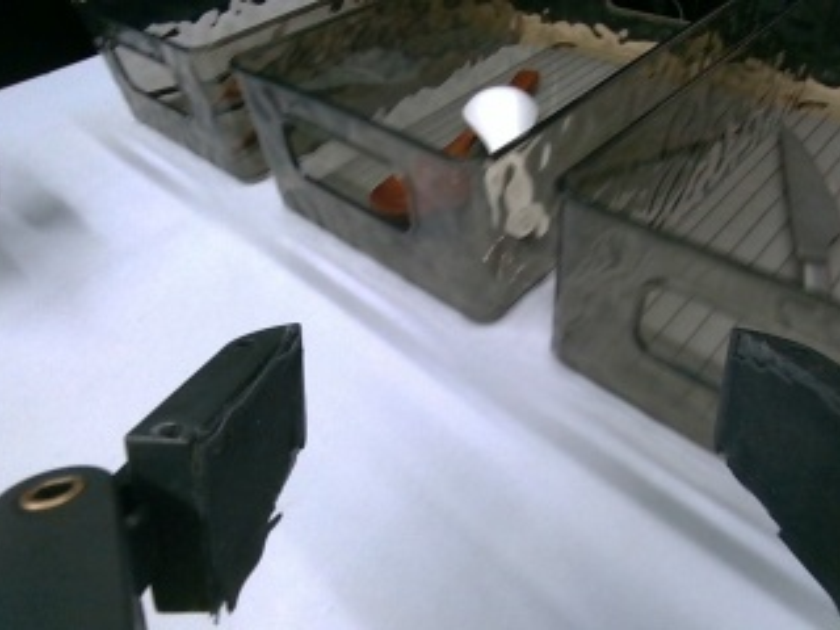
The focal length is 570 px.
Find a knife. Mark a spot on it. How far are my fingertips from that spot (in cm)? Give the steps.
Where the fingertips would meet: at (498, 348), depth ≈ 11.2 cm
Knife: at (812, 203), depth ≈ 26.6 cm
Forward = object depth - fingertip depth = 26.6 - 11.2 = 15.4 cm
Right of the fingertips ≈ 16.0 cm
Down from the fingertips ≈ -5.9 cm
Straight-line distance = √(forward² + right² + down²) = √(15.4² + 16.0² + (-5.9)²) = 23.0 cm
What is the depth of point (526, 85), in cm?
36.7
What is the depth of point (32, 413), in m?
0.23
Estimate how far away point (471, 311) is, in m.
0.23
